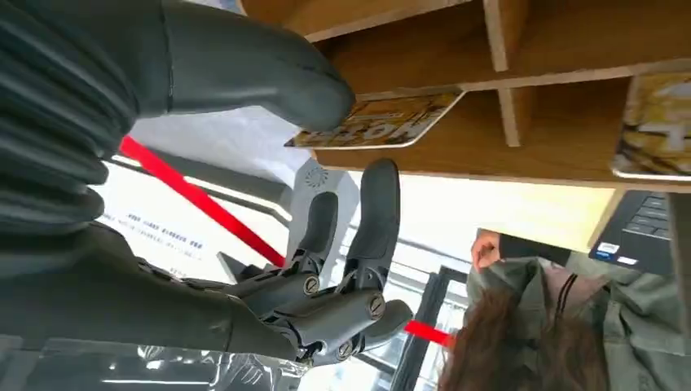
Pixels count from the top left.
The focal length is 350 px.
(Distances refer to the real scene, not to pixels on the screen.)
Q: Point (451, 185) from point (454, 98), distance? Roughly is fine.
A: Looks like 347 millimetres.
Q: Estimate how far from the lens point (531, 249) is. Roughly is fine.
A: Close to 650 millimetres.
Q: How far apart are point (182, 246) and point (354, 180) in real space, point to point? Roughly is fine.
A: Roughly 2467 millimetres in a straight line.
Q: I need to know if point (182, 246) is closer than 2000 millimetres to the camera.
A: No
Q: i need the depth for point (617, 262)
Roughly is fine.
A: Looks like 421 millimetres.
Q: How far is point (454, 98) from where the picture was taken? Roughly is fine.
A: It's 108 millimetres away.
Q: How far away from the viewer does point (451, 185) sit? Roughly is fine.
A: Somewhere near 441 millimetres.
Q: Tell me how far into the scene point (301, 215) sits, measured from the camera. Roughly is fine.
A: Its depth is about 1218 millimetres.
